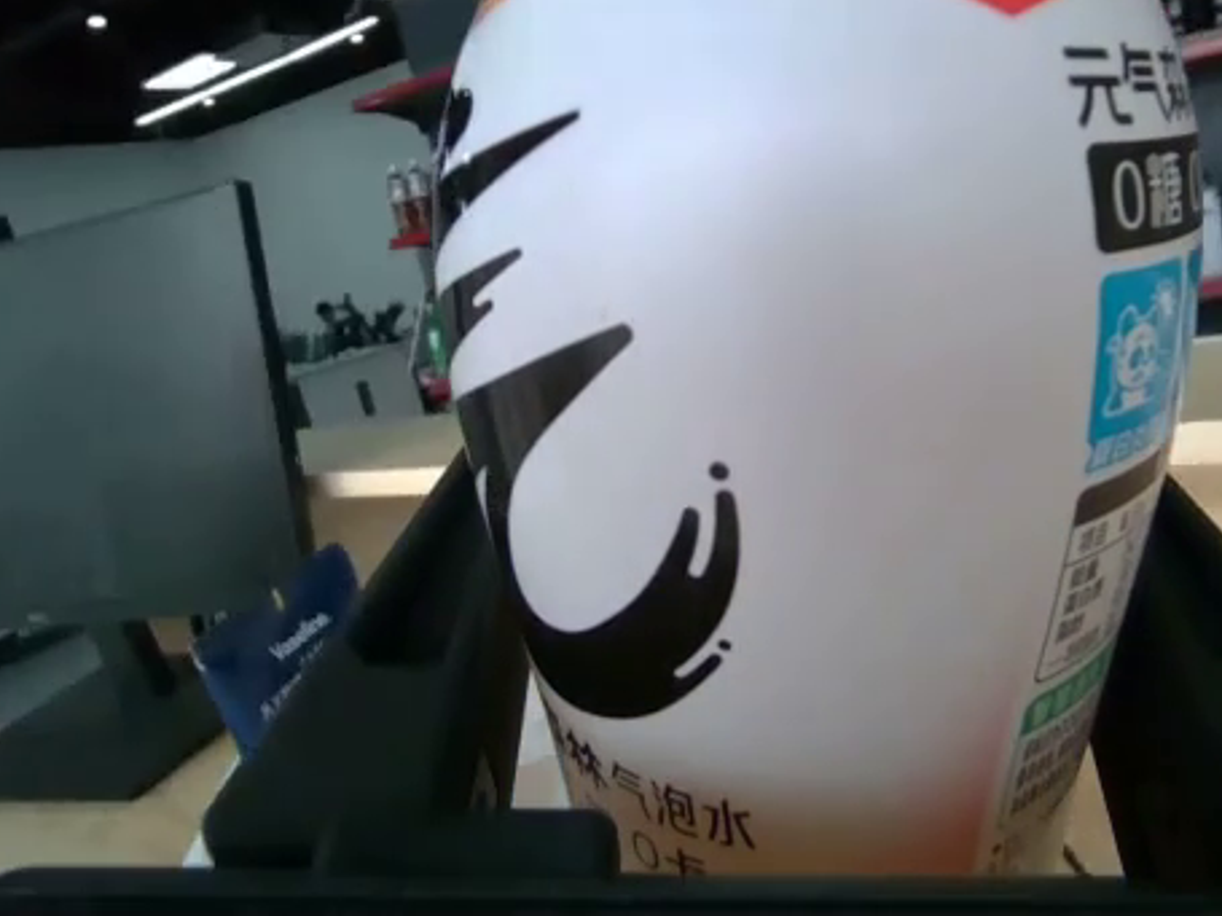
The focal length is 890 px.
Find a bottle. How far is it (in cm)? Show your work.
Position in the image: (705, 557)
Edges: (460, 412), (1175, 412)
Span in the image = 1175 - 460 = 715 px
Real span ≈ 6.1 cm
Distance = focal length × real span / span in the image = 890 × 6.1 / 715 = 7.6 cm
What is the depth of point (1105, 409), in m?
0.068
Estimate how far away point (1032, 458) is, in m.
0.067
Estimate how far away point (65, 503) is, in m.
0.718
